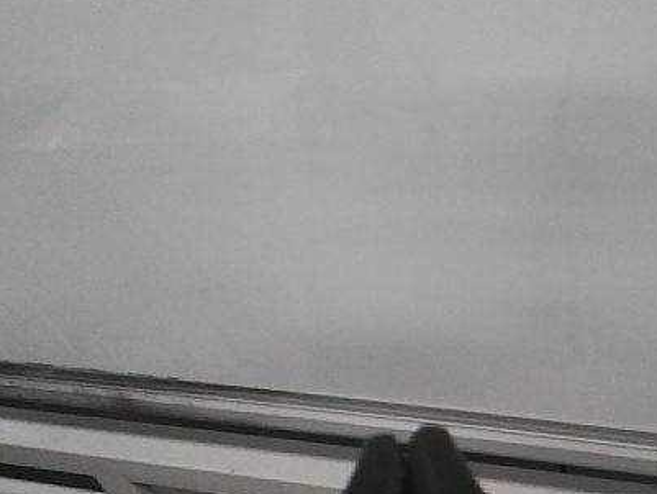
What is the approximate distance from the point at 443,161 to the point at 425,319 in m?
0.060

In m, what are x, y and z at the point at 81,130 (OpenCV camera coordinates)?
(-0.070, -0.033, 0.239)

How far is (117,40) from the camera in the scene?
21.4 centimetres

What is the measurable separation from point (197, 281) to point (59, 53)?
0.081 metres

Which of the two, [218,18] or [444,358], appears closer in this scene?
[218,18]

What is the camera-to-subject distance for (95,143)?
24.1 cm

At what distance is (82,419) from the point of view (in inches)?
14.78

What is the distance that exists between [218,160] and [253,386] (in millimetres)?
103

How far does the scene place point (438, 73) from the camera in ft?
0.617

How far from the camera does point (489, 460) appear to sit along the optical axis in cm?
29.5

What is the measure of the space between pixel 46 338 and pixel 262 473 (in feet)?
0.328

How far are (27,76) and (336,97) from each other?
0.090 meters

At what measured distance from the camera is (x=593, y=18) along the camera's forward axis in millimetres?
168

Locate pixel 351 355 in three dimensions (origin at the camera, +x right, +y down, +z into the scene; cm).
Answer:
(0.8, 3.6, 26.8)

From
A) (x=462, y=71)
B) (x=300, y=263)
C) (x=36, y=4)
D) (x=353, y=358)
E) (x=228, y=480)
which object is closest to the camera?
(x=462, y=71)

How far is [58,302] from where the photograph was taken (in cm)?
30.2

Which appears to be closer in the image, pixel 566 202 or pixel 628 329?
pixel 566 202

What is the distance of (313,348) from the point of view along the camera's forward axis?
272mm

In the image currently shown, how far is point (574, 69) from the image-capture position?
17.7cm

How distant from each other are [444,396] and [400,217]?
0.078 meters

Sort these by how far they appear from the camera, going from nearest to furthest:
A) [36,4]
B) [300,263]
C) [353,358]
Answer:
[36,4]
[300,263]
[353,358]

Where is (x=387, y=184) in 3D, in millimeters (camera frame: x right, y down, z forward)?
(16, -17, 215)

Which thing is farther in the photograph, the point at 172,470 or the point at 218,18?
the point at 172,470
